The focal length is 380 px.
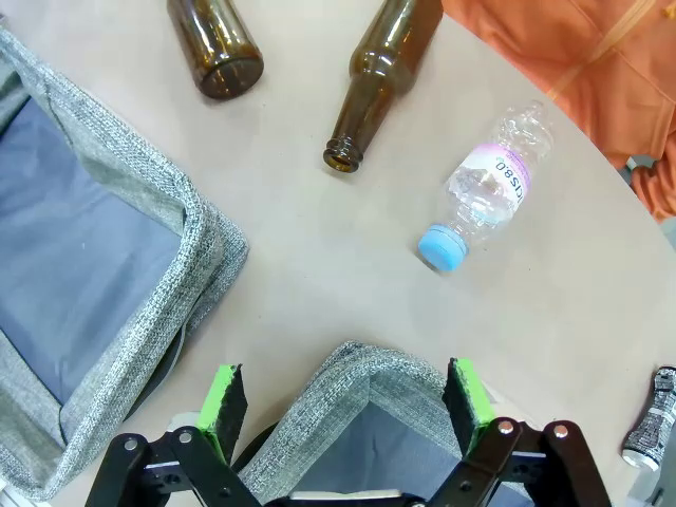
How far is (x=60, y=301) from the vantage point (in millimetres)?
231

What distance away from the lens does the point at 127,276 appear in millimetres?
243

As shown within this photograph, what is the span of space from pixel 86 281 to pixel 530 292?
35.6cm

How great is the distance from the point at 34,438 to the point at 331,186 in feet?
0.958

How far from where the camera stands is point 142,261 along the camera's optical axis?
246mm

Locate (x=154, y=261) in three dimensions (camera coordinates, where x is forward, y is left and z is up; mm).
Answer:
(248, 130, 0)

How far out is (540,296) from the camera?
29.6cm

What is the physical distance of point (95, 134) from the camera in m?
0.161

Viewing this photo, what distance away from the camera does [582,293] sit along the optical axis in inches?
11.99

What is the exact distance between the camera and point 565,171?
12.69 inches

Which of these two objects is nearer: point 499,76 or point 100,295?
point 100,295

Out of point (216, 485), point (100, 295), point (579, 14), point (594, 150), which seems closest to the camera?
point (216, 485)

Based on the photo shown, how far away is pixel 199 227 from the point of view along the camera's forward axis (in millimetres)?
156

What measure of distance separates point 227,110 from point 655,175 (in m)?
0.517

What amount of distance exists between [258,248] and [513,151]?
21.8 cm

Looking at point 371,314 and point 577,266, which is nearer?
point 371,314

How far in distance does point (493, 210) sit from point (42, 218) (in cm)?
36.2

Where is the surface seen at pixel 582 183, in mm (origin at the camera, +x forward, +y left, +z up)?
(324, -248, 80)

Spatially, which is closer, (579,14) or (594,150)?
(579,14)

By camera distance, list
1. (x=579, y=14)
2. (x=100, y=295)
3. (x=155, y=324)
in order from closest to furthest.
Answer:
(x=155, y=324) → (x=100, y=295) → (x=579, y=14)

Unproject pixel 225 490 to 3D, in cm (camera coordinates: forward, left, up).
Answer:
(7.2, 2.6, -5.2)

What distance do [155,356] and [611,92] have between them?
1.543 feet

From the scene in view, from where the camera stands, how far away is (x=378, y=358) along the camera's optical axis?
7.19 inches
